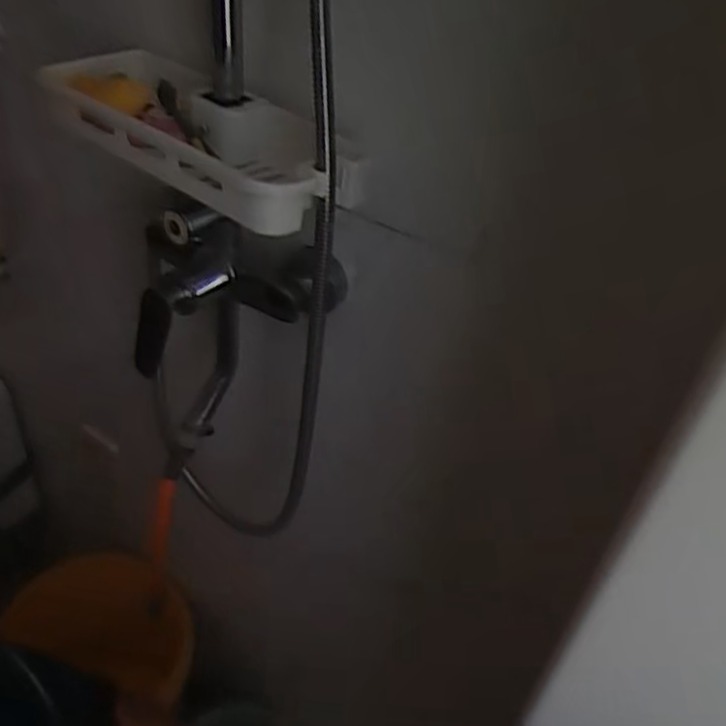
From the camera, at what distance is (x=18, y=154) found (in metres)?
0.913

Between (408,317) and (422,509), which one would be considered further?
(422,509)

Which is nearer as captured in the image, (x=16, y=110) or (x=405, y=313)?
(x=405, y=313)

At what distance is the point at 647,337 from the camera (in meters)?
0.592

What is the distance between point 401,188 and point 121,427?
2.818 ft

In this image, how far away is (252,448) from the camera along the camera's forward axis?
91.7cm

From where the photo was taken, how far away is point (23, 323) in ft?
3.794

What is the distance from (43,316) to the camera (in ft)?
3.738

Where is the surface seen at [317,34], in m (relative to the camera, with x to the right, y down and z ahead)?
(-0.031, -0.223, 0.489)

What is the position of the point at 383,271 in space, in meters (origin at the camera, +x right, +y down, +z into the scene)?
(0.018, -0.081, 0.642)

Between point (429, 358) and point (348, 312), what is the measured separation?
0.298 feet

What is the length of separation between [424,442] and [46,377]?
0.768 metres

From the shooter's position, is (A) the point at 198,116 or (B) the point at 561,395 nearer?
(A) the point at 198,116

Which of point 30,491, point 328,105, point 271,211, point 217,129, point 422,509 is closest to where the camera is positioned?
point 271,211

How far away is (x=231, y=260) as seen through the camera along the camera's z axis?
2.152 ft

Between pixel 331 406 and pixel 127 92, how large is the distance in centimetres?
36.8

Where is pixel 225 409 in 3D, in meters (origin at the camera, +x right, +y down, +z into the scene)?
(-0.175, 0.059, 0.913)

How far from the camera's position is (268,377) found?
87.9 cm

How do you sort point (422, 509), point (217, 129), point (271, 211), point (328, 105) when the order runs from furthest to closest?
point (422, 509)
point (217, 129)
point (328, 105)
point (271, 211)

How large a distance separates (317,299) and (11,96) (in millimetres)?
494

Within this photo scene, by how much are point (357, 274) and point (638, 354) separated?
0.253 metres

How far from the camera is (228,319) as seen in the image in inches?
26.12

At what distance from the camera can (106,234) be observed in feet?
3.149
